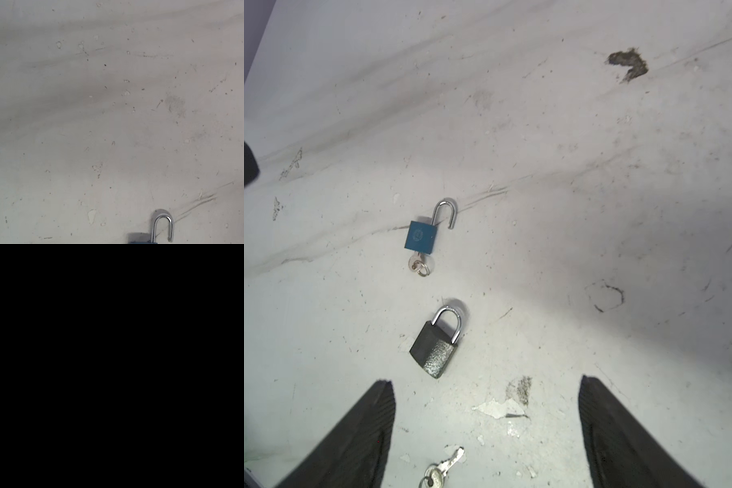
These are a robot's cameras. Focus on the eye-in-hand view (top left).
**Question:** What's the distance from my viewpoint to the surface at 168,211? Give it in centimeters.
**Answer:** 23.1 cm

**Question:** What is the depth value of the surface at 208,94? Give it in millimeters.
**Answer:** 266 mm

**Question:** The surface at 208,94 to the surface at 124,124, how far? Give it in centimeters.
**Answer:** 8.9 cm

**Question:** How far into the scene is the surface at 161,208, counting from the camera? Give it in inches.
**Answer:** 9.1 in

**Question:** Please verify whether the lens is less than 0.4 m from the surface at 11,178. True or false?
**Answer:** true

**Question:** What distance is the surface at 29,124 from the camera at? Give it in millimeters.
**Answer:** 241 mm

